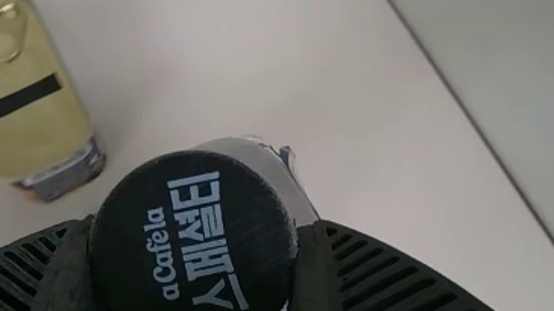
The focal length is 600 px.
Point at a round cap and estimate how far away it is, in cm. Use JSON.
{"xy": [195, 243], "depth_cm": 10.7}
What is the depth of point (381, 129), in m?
0.331
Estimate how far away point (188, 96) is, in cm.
33.6
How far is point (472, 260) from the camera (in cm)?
31.2
